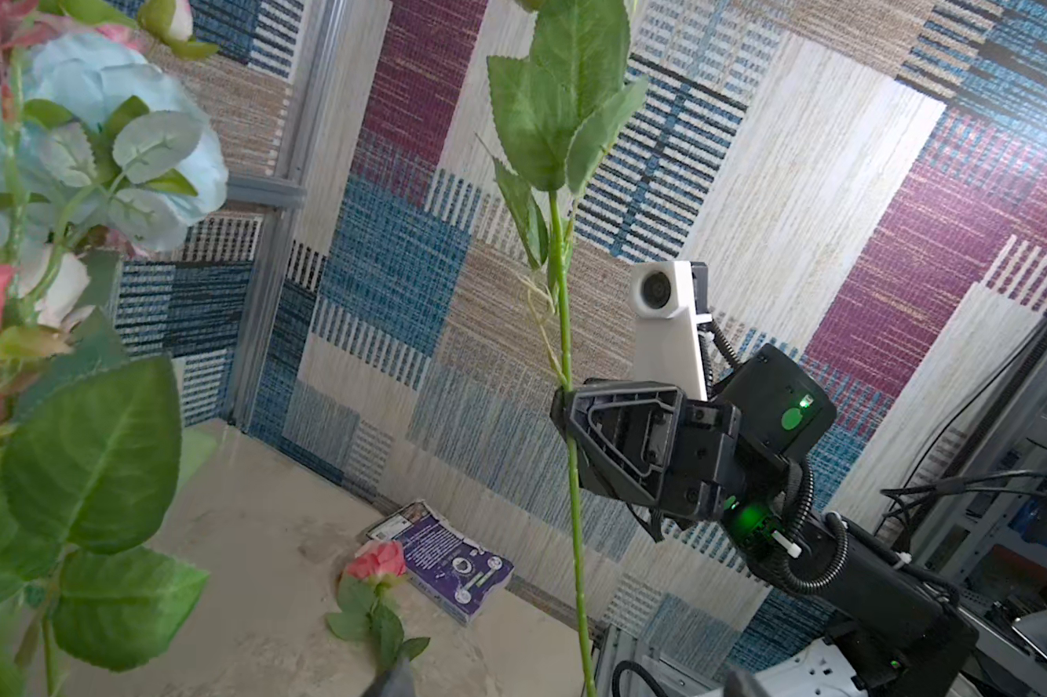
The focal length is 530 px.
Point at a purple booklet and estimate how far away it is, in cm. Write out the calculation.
Pixel: (454, 571)
Endpoints: (391, 516), (487, 594)
Size in pixels = sqrt((487 - 391)^2 + (594 - 516)^2) = 124 px
Actual size ≈ 18.8 cm
Distance = focal length * actual size / size in pixels = 530 * 18.8 / 124 = 80.4 cm
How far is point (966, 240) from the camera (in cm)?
62.1
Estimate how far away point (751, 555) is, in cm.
39.1
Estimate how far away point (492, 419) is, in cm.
82.5
